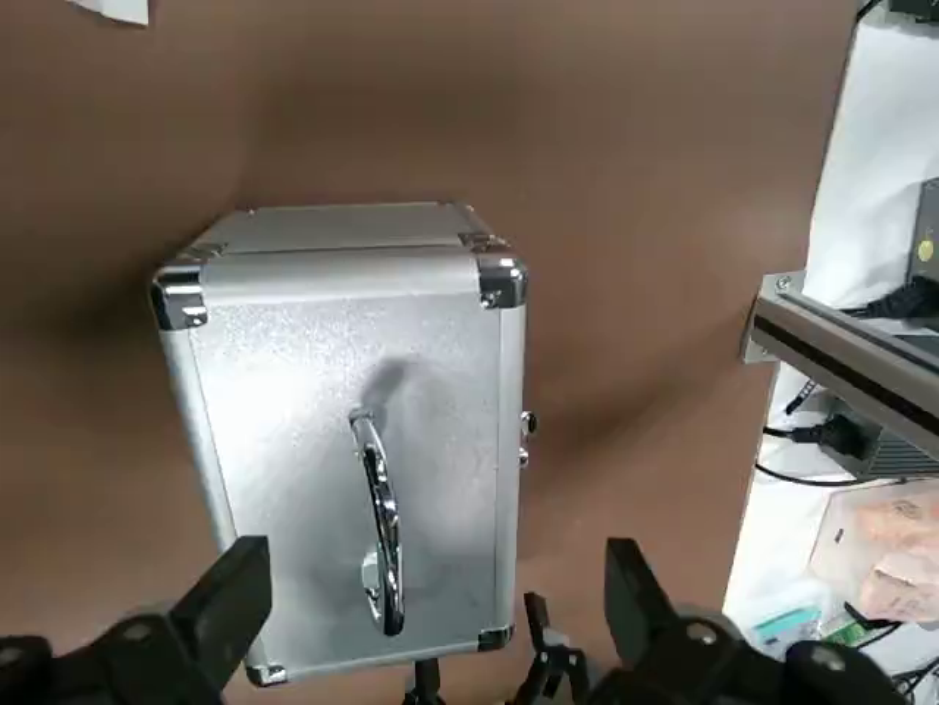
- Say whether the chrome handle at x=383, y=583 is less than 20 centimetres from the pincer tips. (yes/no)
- yes
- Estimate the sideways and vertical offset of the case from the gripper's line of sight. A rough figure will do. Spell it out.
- left five centimetres, then up five centimetres
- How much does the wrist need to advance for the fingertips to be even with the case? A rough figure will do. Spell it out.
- nine centimetres
